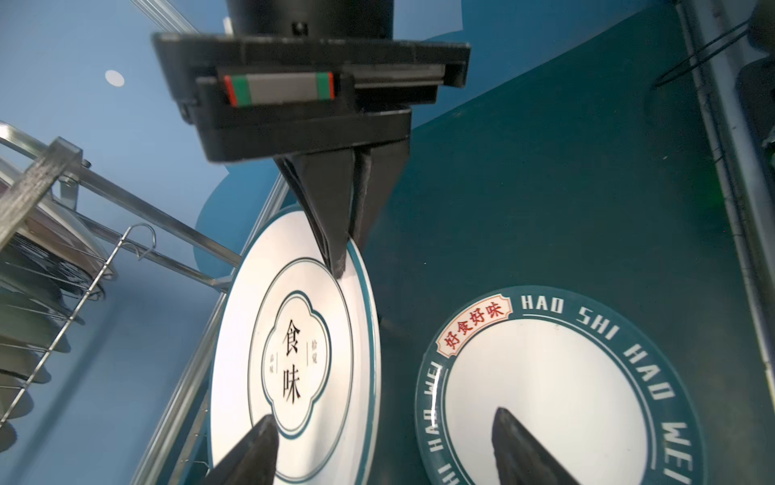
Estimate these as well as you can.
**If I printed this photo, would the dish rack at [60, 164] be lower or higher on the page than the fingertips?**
higher

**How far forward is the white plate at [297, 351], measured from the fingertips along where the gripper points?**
about 7.2 centimeters

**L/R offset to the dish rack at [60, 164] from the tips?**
left by 23.6 centimeters

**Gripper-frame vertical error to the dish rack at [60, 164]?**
up by 6.2 centimeters

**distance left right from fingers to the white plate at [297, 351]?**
left by 5.2 centimeters

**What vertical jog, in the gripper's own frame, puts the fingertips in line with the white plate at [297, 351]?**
down by 3.4 centimeters

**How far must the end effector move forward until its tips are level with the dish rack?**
about 15.5 centimeters

